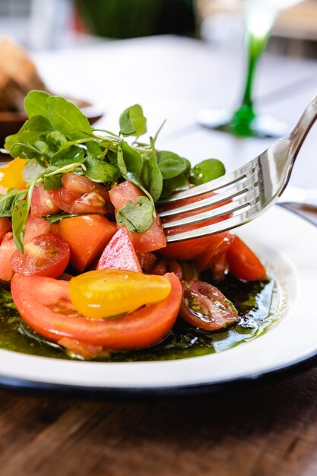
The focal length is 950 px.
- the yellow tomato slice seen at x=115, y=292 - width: 1.8 centimetres
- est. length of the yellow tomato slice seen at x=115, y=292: 4.1 centimetres
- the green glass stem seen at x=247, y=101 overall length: 8.0 centimetres
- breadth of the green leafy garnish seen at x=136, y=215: 1.5 centimetres
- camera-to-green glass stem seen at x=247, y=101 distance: 77.1 centimetres
